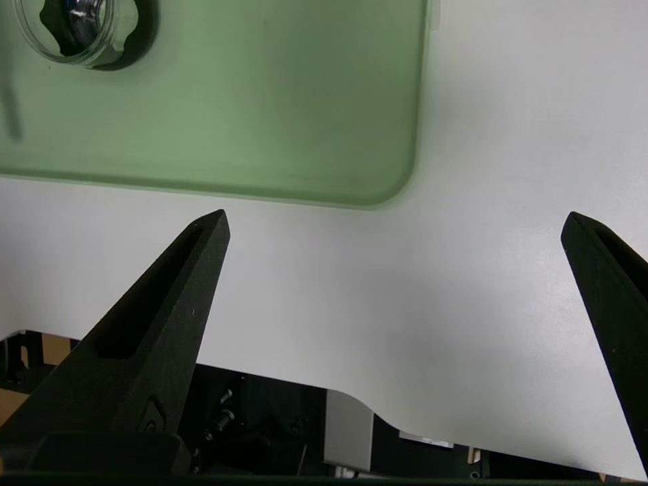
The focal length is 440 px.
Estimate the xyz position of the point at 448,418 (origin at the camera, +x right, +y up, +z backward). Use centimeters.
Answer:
(9.0, -12.6, -30.8)

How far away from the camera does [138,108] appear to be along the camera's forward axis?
13.21 inches

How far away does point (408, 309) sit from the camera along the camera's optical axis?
30.0 cm

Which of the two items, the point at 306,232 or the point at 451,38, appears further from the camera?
the point at 306,232

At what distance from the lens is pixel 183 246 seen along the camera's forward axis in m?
0.112

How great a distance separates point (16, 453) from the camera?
6.6 cm

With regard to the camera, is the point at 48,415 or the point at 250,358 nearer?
the point at 48,415

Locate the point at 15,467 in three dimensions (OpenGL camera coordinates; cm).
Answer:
(-4.5, -3.3, -6.6)

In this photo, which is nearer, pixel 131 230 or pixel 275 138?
pixel 275 138

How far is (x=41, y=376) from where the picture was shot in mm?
576

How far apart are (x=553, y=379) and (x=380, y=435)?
0.213m

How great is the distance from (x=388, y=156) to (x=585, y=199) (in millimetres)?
124

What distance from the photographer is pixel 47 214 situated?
0.379 meters

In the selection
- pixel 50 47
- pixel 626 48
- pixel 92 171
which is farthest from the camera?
pixel 92 171

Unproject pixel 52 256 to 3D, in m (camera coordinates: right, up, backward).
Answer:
(-0.228, -0.012, -0.386)

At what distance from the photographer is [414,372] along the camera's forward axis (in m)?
0.308

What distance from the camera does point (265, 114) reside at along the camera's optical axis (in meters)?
0.306

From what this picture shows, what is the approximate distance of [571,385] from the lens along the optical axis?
0.901 feet

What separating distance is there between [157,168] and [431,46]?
21.3 centimetres

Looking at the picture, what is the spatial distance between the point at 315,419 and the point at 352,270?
0.236m

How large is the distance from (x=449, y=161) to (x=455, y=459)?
11.96 inches

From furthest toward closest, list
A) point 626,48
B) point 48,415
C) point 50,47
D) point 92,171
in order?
point 92,171 → point 50,47 → point 626,48 → point 48,415

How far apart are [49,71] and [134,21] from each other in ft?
0.361
